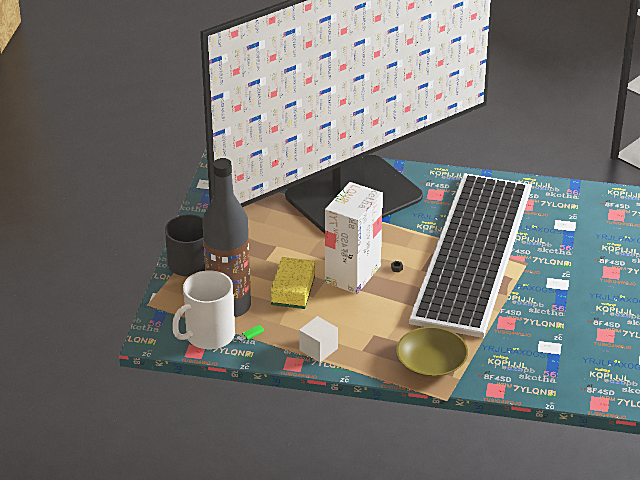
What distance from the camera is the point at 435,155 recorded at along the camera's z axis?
4.46 metres

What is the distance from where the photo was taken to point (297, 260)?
2.97 meters

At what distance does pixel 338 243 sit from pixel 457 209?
1.016ft

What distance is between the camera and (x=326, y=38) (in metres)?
2.91

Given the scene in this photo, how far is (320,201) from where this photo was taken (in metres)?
3.15

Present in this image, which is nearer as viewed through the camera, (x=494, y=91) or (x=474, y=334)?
(x=474, y=334)

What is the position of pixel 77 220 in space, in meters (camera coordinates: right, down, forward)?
(-0.608, -0.049, 4.252)

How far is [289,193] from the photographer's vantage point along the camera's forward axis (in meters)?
3.16

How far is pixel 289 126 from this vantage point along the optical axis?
2966 millimetres

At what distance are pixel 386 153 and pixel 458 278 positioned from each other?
1542mm

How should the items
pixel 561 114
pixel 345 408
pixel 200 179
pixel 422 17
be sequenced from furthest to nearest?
pixel 561 114, pixel 345 408, pixel 200 179, pixel 422 17

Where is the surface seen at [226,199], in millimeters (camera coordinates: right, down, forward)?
(-153, -66, 2774)

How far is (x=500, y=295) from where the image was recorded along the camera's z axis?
2951 millimetres

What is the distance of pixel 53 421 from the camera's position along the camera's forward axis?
3.70 metres

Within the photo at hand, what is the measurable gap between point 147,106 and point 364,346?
1.96m

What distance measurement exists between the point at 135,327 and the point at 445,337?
1.729ft

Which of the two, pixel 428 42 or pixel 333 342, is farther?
pixel 428 42

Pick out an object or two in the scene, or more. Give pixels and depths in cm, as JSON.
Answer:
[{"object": "cube", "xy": [318, 339], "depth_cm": 279.5}, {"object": "monitor", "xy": [337, 93], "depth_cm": 299.3}]
